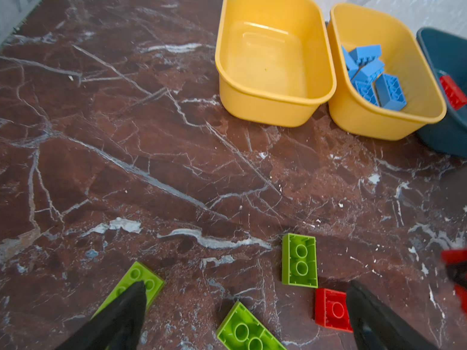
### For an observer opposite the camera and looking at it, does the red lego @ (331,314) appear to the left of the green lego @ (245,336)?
yes

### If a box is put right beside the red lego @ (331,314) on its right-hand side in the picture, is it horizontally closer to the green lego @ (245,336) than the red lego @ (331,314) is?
no

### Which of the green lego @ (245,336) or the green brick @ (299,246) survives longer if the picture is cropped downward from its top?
the green lego

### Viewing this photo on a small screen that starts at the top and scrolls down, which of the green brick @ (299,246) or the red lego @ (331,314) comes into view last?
the red lego

